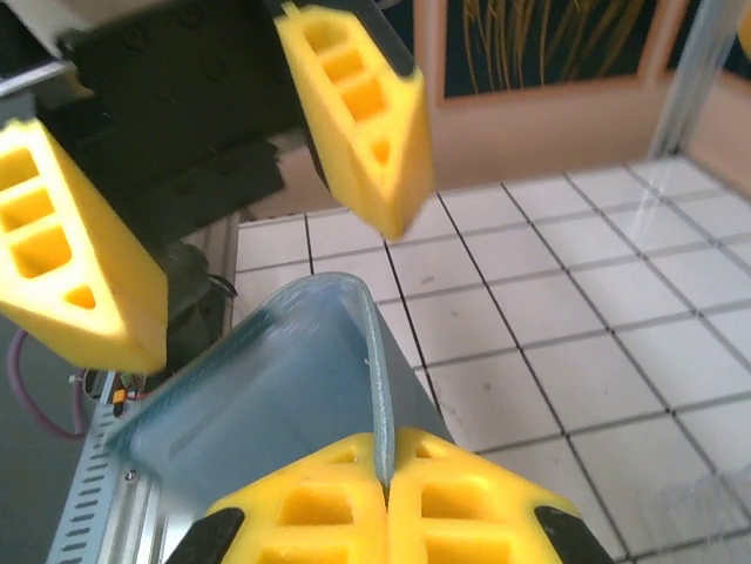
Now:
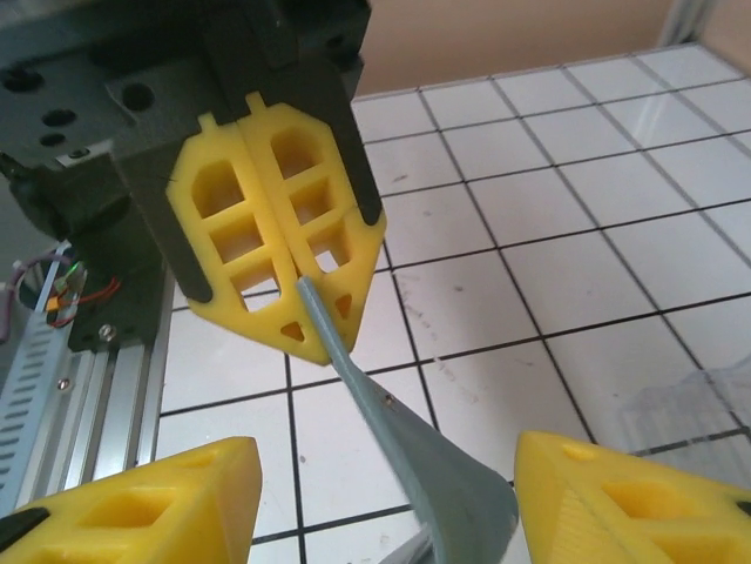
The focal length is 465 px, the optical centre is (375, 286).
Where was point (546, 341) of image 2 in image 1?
[569, 438]
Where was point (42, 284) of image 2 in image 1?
[105, 377]
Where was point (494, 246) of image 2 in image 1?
[515, 345]
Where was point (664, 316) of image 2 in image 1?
[676, 415]
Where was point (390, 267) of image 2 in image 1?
[423, 365]
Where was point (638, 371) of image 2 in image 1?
[655, 468]
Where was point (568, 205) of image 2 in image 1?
[580, 306]
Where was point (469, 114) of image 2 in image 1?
[485, 219]
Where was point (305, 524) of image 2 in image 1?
out of view
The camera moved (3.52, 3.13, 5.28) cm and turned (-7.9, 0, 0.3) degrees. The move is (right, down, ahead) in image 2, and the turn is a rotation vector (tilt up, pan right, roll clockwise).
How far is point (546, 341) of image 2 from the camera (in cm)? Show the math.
In image 1: (569, 438)
Lens distortion: small
Corrected for the turn = (569, 438) rotated by (7.9, 0, -0.3) degrees = (563, 369)
Disparity in y = 369 − 341 = 28 px
Pixels from centre = 369 − 286 = 83 px
Depth = (focal length × move down − pixels from centre × move ahead) / disparity = (465 × 3.13 − 83 × 5.28) / 28 = (1455.45 − 438.24) / 28 = 1017.21 / 28 = 36.3 cm
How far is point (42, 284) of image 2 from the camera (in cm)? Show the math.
In image 1: (105, 377)
Lens distortion: small
Corrected for the turn = (105, 377) rotated by (7.9, 0, -0.3) degrees = (110, 313)
Disparity in x = 110 − 42 = 68 px
Pixels from centre = 110 − 375 = -265 px
Depth = (focal length × move right − pixels from centre × move ahead) / disparity = (465 × 3.52 − (-265) × 5.28) / 68 = (1636.8 − (-1399.2)) / 68 = 3036 / 68 = 44.6 cm
